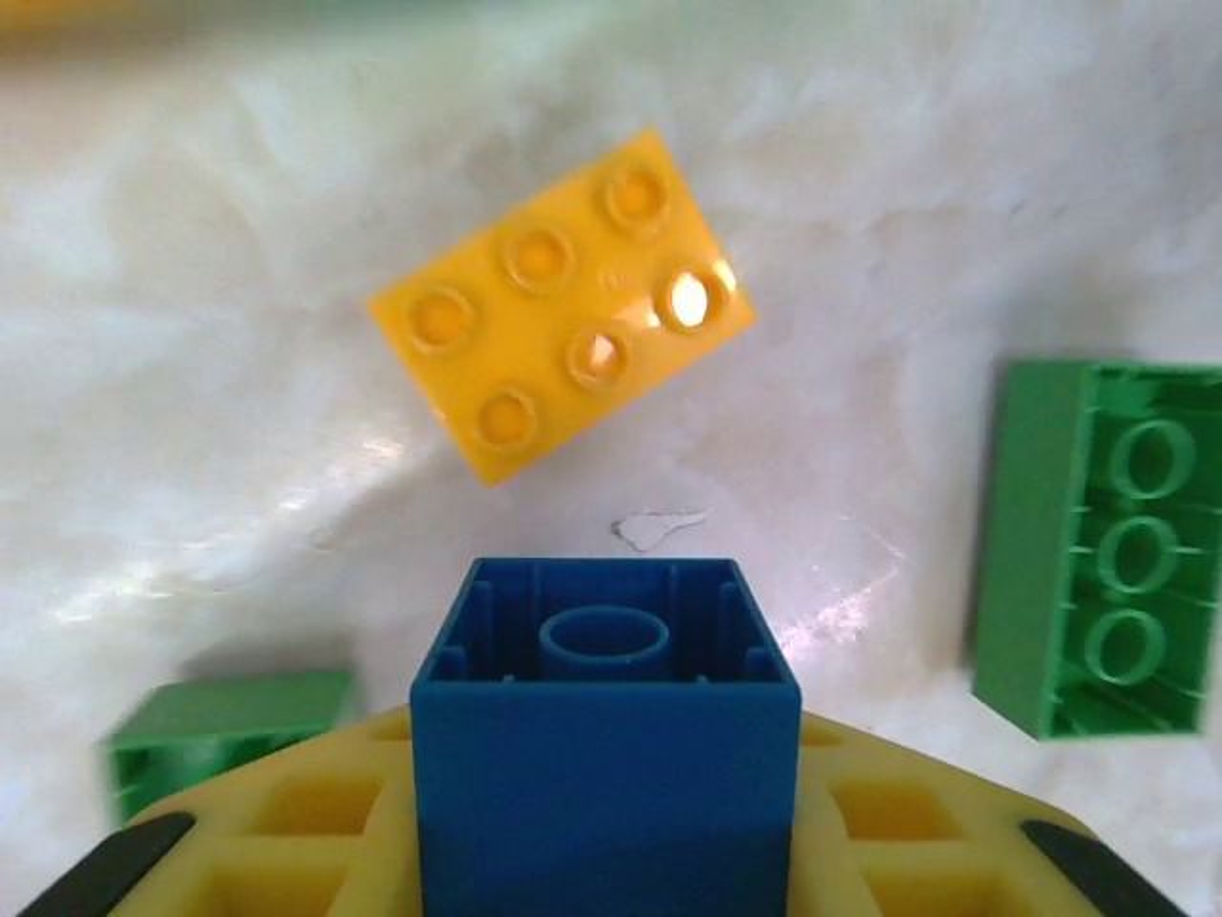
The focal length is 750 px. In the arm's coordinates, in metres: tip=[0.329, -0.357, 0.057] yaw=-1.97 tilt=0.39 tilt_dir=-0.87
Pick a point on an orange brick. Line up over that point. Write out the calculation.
Orange brick: at (560, 308)
Where the gripper would land: (562, 633)
Error right in the picture ≈ -0.003 m
Error up in the picture ≈ 0.054 m
Picture right, in the arm's axes = (cos(yaw), sin(yaw)) = (cos(-1.97), sin(-1.97)) = (-0.389, -0.921)
Picture up, in the arm's axes = (-sin(yaw), cos(yaw)) = (0.921, -0.389)
Move = error right * picture right + error up * picture up = -0.003 * (-0.389, -0.921) + 0.054 * (0.921, -0.389) = (0.051, -0.018) m
Target = tip + move = (0.329, -0.357) + (0.051, -0.018) = (0.380, -0.375) m
Distance to move = sqrt(0.051^2 + (-0.018)^2) = 0.054 m
Already lined up (within 0.02 m)? 0.054 >= 0.02, so no
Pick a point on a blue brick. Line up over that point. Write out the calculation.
Blue brick: at (606, 707)
Where the gripper would land: (562, 633)
Error right in the picture ≈ -0.007 m, ignoring height (the point only appears right of the landing spot because of the viewpoint)
Error up in the picture ≈ 0.022 m, ignoring height (the point only appears below the landing spot because of the viewpoint)
Picture right, in the arm's axes = (cos(yaw), sin(yaw)) = (cos(-1.97), sin(-1.97)) = (-0.389, -0.921)
Picture up, in the arm's axes = (-sin(yaw), cos(yaw)) = (0.921, -0.389)
Move = error right * picture right + error up * picture up = -0.007 * (-0.389, -0.921) + 0.022 * (0.921, -0.389) = (0.023, -0.002) m
Target = tip + move = (0.329, -0.357) + (0.023, -0.002) = (0.352, -0.359) m
Distance to move = sqrt(0.023^2 + (-0.002)^2) = 0.023 m
Already lined up (within 0.02 m)? 0.023 >= 0.02, so no
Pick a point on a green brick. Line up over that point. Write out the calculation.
Green brick: at (226, 732)
Where the gripper would land: (562, 633)
Error right in the picture ≈ -0.051 m
Error up in the picture ≈ -0.005 m
Picture right, in the arm's axes = (cos(yaw), sin(yaw)) = (cos(-1.97), sin(-1.97)) = (-0.389, -0.921)
Picture up, in the arm's axes = (-sin(yaw), cos(yaw)) = (0.921, -0.389)
Move = error right * picture right + error up * picture up = -0.051 * (-0.389, -0.921) + (-0.005) * (0.921, -0.389) = (0.015, 0.049) m
Target = tip + move = (0.329, -0.357) + (0.015, 0.049) = (0.344, -0.308) m
Distance to move = sqrt(0.015^2 + 0.049^2) = 0.051 m
Already lined up (within 0.02 m)? 0.051 >= 0.02, so no
